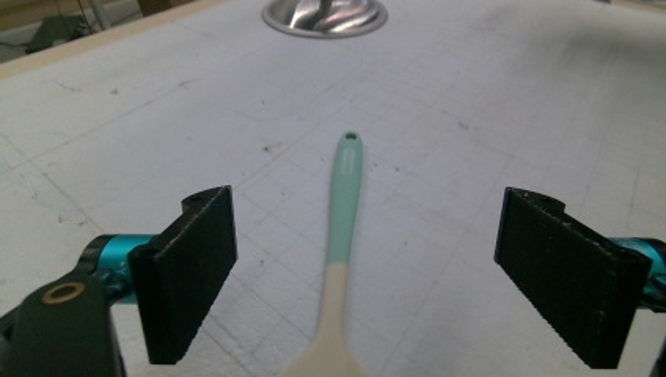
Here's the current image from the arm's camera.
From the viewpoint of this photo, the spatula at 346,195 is 20.2 cm away.
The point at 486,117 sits 26.6 cm from the camera.
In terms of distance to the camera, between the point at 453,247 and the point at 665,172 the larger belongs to the point at 665,172.
